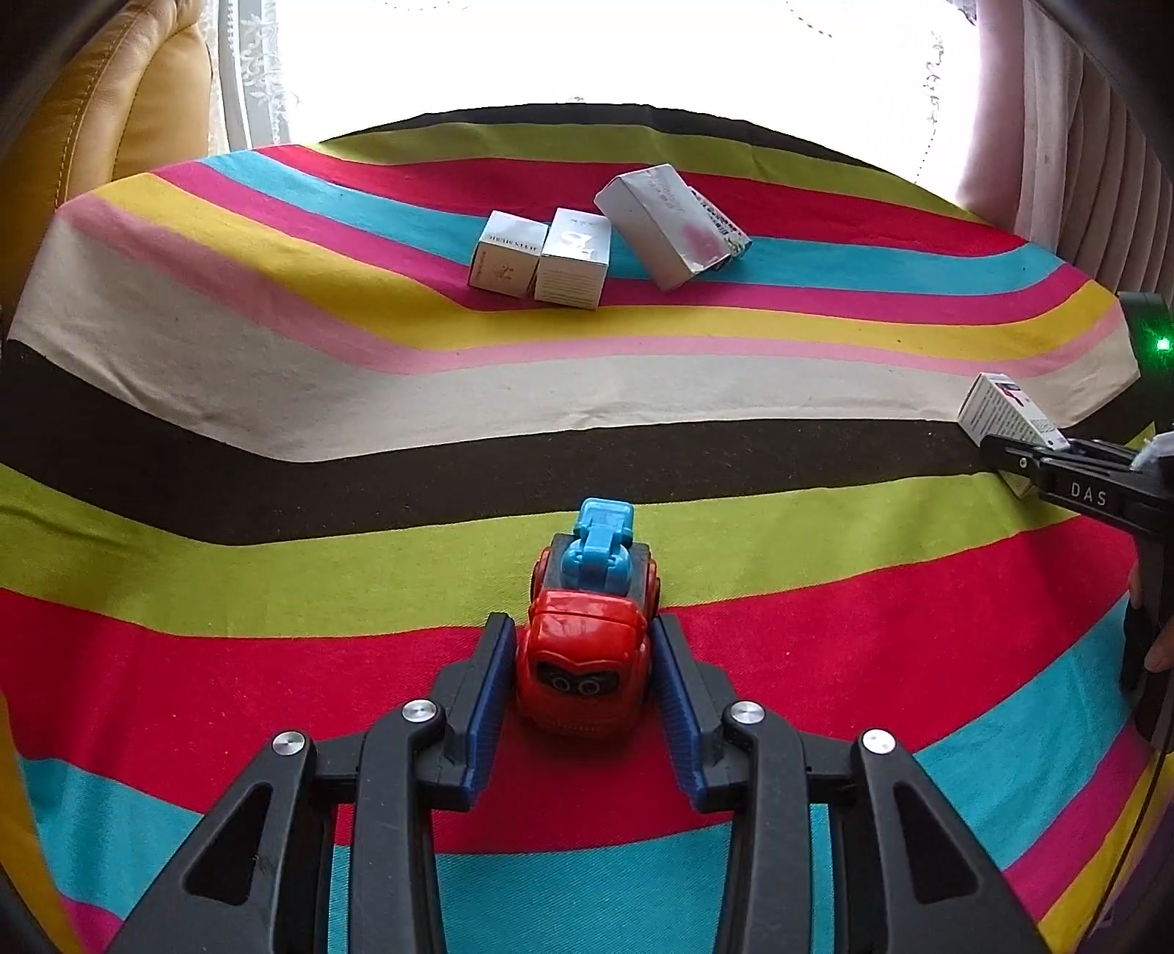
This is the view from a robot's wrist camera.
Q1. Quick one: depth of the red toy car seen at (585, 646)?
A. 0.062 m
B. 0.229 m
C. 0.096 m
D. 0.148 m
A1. C. 0.096 m

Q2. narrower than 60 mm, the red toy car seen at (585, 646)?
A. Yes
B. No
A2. A. Yes

